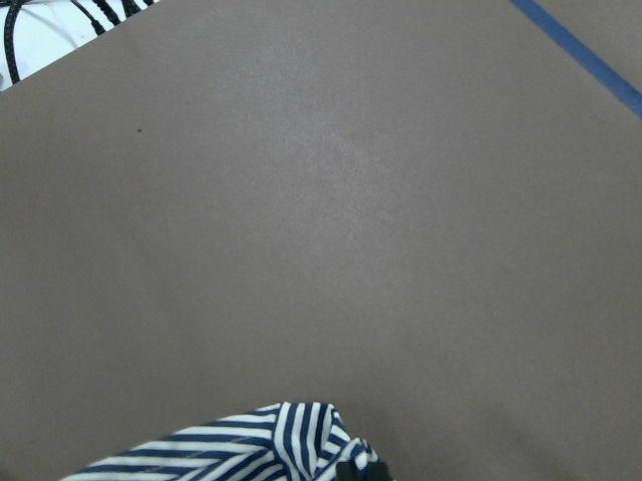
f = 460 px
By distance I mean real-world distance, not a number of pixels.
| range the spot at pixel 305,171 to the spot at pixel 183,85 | 9.2 centimeters. |
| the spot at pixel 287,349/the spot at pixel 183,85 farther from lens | The spot at pixel 183,85. |
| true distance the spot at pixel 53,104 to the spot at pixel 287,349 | 19.9 centimeters. |
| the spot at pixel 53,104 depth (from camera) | 26.8 centimeters. |
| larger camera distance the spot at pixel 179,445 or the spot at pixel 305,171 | The spot at pixel 305,171. |
